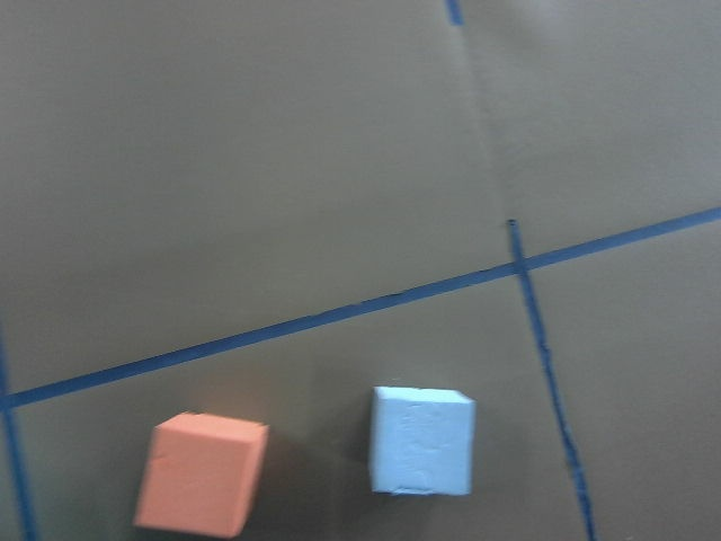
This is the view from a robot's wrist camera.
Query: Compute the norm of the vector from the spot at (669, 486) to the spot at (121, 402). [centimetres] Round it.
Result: I'd say 43 centimetres.
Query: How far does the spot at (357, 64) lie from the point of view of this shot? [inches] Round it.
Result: It's roughly 17 inches from the lens.
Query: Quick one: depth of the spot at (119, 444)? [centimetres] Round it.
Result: Maybe 39 centimetres.
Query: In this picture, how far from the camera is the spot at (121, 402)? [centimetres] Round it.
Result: I'd estimate 39 centimetres.
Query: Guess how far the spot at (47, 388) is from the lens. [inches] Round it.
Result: 15 inches, roughly.
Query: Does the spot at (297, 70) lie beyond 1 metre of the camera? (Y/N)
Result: N
